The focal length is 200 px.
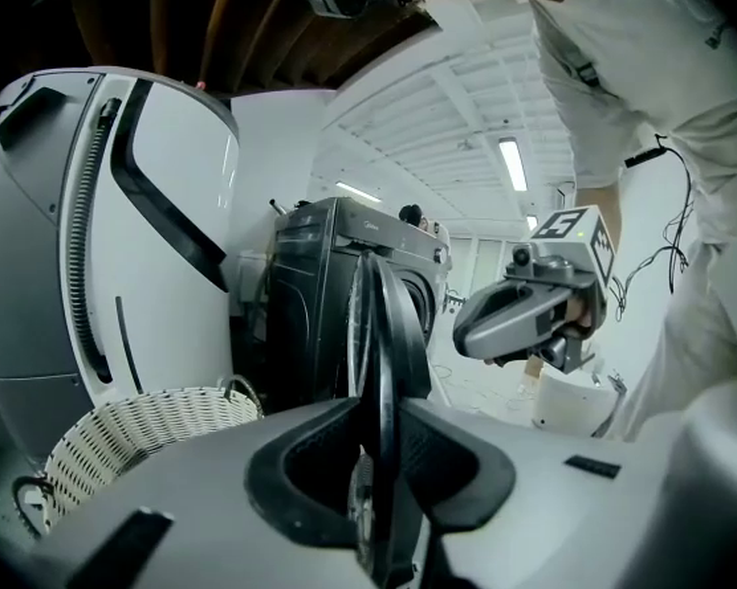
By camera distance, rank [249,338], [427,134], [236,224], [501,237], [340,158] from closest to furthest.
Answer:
[249,338]
[236,224]
[427,134]
[340,158]
[501,237]

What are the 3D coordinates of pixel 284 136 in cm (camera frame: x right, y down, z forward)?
(-75.8, -142.0, 146.1)

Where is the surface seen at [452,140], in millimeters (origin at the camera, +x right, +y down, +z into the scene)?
(1120, -2098, 2205)

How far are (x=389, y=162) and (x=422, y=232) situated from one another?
10.587 feet

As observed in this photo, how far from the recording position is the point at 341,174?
3.836 m

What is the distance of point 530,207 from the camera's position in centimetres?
320.9

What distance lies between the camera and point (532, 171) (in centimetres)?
217.1

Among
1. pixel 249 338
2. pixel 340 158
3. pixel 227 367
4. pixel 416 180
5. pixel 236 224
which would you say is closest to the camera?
pixel 227 367

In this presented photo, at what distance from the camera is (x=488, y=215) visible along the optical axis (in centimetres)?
429.5

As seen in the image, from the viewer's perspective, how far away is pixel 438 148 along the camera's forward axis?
248.0 centimetres

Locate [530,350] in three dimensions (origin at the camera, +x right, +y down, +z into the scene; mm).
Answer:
(183, 62, 182)

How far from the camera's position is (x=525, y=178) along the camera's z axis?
6.574ft

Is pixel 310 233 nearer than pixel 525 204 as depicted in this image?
Yes

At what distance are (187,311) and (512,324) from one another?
520mm

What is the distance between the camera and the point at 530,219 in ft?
10.808

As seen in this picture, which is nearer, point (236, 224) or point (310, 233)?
point (310, 233)

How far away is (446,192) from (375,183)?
1529 mm

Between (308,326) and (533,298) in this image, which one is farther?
(308,326)

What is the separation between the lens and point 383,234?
0.543 metres

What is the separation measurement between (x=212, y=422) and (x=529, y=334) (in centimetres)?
53.9

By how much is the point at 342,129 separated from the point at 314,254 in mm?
2942

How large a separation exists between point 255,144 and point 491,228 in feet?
18.010

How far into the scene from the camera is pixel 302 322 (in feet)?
1.804
